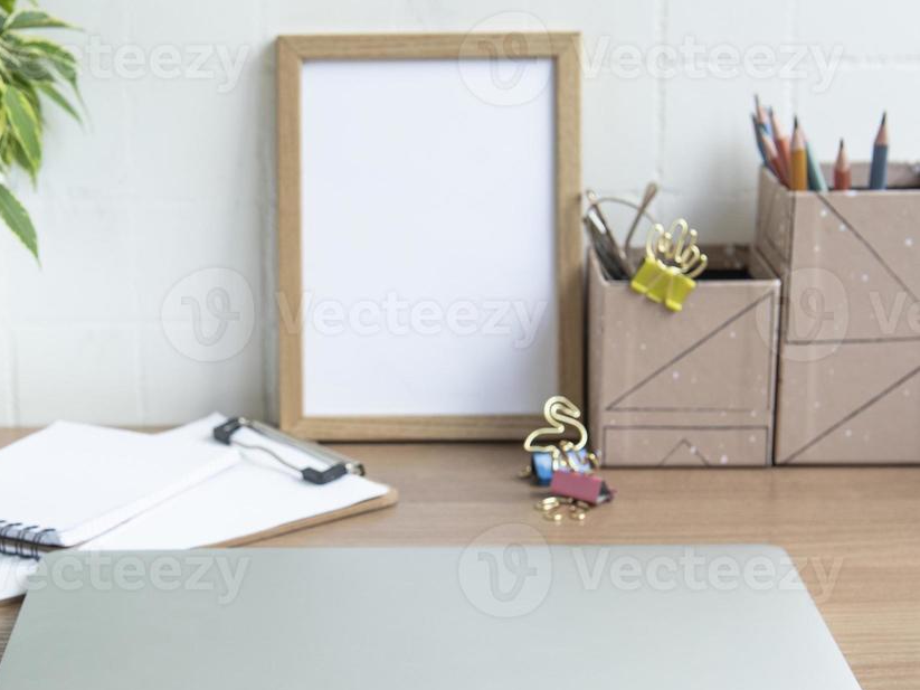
nearer of the metal clipboard clip seen at (292, 444) and the silver laptop lid seen at (420, 670): The silver laptop lid
object width the yellow binder clip seen at (670, 265): 3 cm
the kraft paper pencil holder seen at (686, 369) measured width: 10 cm
the yellow binder clip seen at (670, 265) to the kraft paper pencil holder seen at (686, 369) dist: 6 cm
